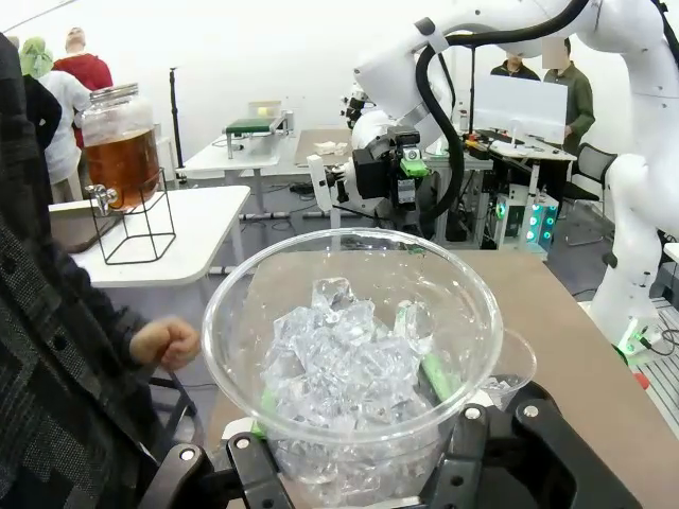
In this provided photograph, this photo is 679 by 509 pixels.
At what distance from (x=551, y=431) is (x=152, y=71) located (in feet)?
11.91

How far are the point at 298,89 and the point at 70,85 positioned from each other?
6.185ft

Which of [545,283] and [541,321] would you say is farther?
[545,283]

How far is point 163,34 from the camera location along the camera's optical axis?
265.2 cm

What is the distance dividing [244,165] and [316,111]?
142.5 cm

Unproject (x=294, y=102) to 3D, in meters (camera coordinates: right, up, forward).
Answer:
(-0.395, 1.360, 3.096)

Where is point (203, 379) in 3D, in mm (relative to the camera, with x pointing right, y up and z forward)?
(-594, -512, 1539)

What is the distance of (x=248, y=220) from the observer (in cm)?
306.7

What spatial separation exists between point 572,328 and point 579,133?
2.00 metres

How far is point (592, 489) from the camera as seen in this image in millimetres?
64

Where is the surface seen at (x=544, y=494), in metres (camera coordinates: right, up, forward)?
(0.058, -0.066, 0.083)

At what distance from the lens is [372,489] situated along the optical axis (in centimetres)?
10.1

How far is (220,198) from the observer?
106.0 cm

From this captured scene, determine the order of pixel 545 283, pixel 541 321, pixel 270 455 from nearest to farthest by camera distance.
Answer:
pixel 270 455 < pixel 541 321 < pixel 545 283

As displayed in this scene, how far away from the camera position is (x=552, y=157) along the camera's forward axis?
2028 millimetres

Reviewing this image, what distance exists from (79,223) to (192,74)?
2525 mm

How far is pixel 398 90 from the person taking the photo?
522 mm

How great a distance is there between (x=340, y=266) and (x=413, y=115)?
0.45m

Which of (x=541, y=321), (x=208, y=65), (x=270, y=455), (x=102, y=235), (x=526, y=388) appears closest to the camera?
(x=270, y=455)

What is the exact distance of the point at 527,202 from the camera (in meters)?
2.29

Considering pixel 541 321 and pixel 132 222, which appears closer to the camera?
pixel 541 321

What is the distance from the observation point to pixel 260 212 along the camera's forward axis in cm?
313.8

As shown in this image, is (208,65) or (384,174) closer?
(384,174)
